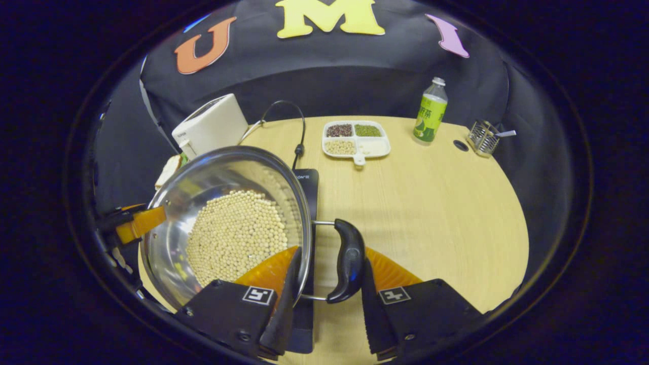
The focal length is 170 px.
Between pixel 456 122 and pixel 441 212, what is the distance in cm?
61.1

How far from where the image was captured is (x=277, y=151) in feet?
1.246

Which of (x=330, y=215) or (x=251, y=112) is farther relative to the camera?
(x=251, y=112)

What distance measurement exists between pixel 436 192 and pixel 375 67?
0.479 meters

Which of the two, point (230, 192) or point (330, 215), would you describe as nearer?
point (230, 192)

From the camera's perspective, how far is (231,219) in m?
0.197

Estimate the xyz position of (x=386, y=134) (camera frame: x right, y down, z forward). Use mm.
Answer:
(169, -168, 410)

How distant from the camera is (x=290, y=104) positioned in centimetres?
49.9

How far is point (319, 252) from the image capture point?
237 millimetres

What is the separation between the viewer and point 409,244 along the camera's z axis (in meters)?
0.225

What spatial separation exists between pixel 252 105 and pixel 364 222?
1.860 feet

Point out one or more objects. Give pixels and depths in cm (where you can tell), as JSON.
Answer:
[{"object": "pot", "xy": [228, 223], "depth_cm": 19.3}, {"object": "divided dish", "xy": [355, 139], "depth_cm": 36.7}, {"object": "green bottle", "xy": [430, 111], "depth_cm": 28.5}, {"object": "wire holder", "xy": [484, 138]}]

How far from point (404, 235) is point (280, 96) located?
584 millimetres

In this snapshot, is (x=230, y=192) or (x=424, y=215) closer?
(x=230, y=192)

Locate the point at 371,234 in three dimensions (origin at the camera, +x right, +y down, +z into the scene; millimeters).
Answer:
(74, 88, 247)

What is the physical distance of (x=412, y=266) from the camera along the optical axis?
0.659ft

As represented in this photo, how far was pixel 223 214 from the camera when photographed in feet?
0.662

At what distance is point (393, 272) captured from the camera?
3.40 inches
